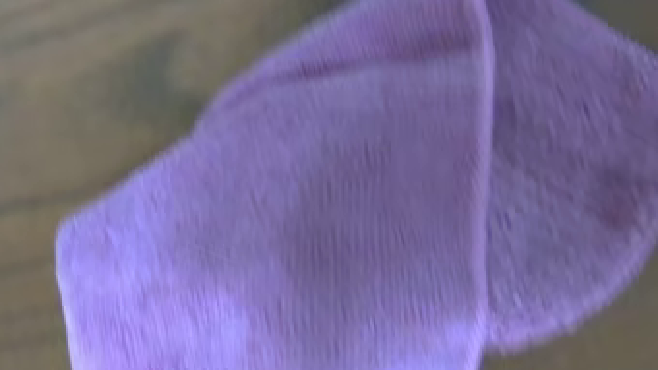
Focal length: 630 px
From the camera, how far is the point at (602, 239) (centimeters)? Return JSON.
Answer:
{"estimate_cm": 19.2}
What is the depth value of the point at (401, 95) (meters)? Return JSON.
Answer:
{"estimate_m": 0.210}
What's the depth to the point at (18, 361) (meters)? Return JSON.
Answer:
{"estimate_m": 0.223}
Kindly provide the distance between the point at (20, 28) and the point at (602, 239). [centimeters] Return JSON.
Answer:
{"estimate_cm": 22.9}
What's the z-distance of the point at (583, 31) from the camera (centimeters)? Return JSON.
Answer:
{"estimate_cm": 20.8}
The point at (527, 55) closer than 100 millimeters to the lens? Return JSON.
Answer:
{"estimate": false}
